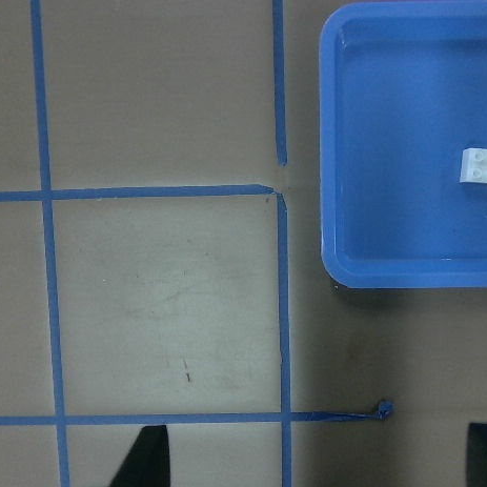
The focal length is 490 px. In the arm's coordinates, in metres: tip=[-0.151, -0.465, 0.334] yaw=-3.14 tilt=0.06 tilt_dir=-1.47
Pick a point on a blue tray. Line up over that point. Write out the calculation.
Blue tray: at (425, 81)
Spot straight below the gripper: (299, 293)
Error right in the image ≈ 0.127 m
Error up in the image ≈ 0.210 m
Image right, in the arm's axes = (cos(yaw), sin(yaw)) = (cos(-3.14), sin(-3.14)) = (-1.000, -0.002)
Image up, in the arm's axes = (-sin(yaw), cos(yaw)) = (0.002, -1.000)
Move = error right × image right + error up × image up = 0.127 × (-1.000, -0.002) + 0.210 × (0.002, -1.000) = (-0.127, -0.210) m
Goal = tip + move = (-0.151, -0.465) + (-0.127, -0.210) = (-0.278, -0.675) m
Distance to move = √((-0.127)² + (-0.210)²) = 0.245 m
Lined up to begin with (within 0.02 m)? 0.245 ≥ 0.02, so no
